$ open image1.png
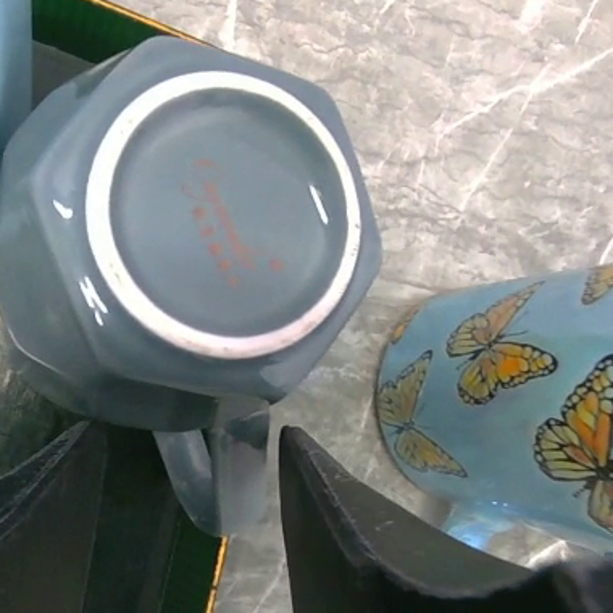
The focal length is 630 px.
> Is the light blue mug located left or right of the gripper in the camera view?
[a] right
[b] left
a
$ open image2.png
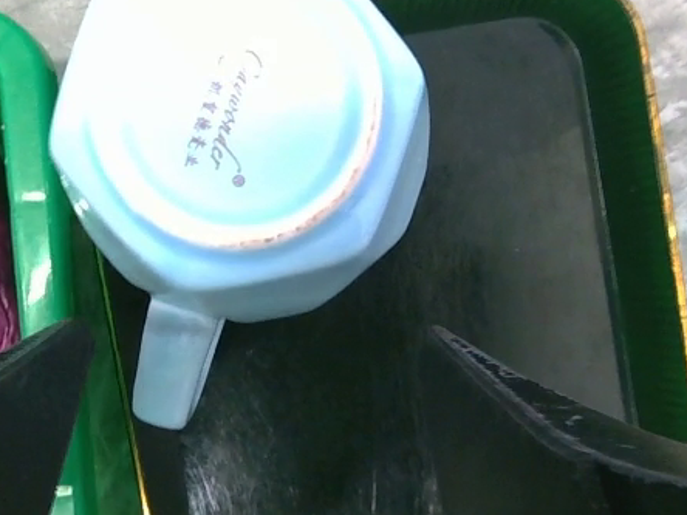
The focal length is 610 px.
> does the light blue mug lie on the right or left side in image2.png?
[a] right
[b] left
b
